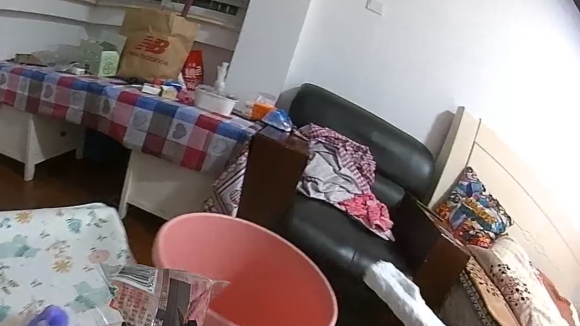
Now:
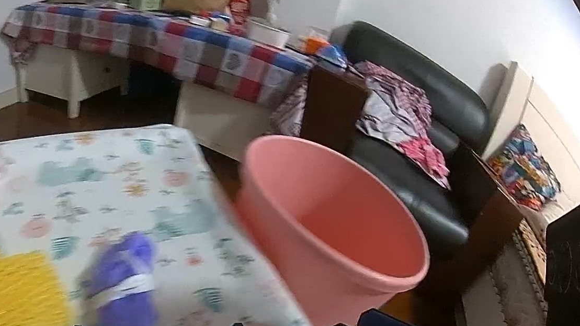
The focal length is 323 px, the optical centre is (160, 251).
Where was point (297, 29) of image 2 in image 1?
[245, 95]
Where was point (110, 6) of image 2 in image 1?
[70, 71]
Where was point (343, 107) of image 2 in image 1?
[283, 172]
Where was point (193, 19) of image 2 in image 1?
[145, 88]
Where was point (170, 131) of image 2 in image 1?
[99, 211]
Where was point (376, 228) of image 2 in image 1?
[292, 293]
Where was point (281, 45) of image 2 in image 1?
[227, 113]
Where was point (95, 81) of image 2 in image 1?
[52, 145]
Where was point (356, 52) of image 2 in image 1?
[302, 115]
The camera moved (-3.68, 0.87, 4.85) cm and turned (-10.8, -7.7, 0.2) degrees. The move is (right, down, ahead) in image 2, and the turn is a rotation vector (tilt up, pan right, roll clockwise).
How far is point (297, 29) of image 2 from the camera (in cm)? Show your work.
In image 1: (245, 95)
Lens distortion: too large to triangulate
Estimated depth ≈ 111.5 cm
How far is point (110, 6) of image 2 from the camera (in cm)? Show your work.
In image 1: (70, 71)
Lens distortion: too large to triangulate
Estimated depth ≈ 105.6 cm
